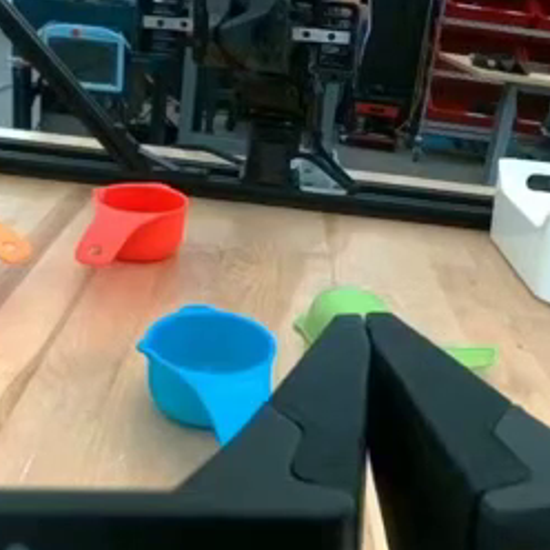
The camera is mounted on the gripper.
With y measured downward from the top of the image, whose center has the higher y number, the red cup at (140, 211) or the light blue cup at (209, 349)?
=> the light blue cup
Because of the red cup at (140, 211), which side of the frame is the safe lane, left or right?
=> right
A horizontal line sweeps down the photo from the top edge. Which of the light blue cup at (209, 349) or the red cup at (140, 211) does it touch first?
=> the red cup
